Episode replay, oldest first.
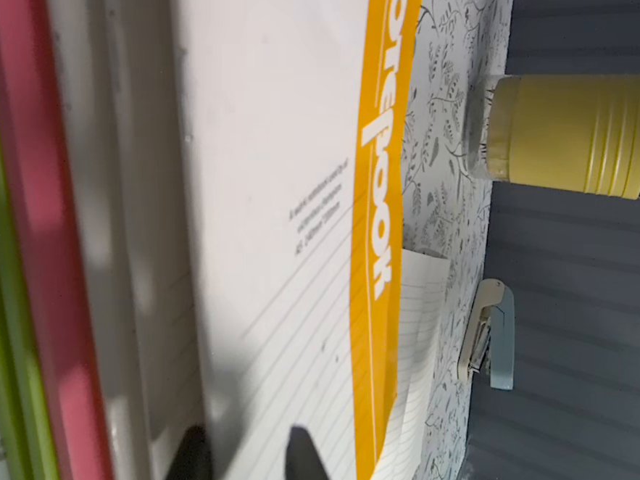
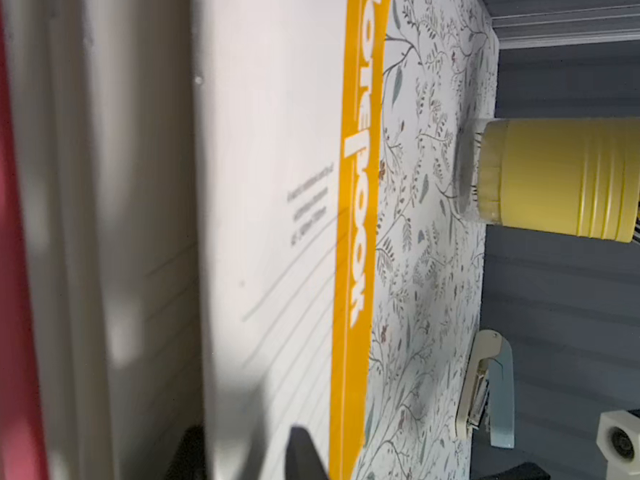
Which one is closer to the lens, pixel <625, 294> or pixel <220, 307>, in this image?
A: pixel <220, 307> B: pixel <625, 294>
A: pixel <220, 307>
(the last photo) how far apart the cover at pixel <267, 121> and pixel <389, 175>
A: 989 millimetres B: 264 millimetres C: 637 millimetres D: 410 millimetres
B: 264 millimetres
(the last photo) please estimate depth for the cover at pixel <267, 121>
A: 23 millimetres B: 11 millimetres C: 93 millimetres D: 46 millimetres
C: 93 millimetres
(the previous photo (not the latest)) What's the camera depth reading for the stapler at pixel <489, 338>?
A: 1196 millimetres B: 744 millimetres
B: 744 millimetres
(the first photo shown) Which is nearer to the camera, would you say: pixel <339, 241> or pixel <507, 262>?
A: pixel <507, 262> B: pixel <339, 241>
B: pixel <339, 241>
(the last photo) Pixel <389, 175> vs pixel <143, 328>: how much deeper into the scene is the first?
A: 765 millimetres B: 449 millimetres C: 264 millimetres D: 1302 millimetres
C: 264 millimetres
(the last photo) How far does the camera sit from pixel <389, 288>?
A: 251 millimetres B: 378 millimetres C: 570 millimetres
B: 378 millimetres
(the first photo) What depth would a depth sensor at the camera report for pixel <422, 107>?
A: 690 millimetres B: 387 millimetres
B: 387 millimetres
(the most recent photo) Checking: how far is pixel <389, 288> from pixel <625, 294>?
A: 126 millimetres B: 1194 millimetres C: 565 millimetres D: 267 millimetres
C: 565 millimetres
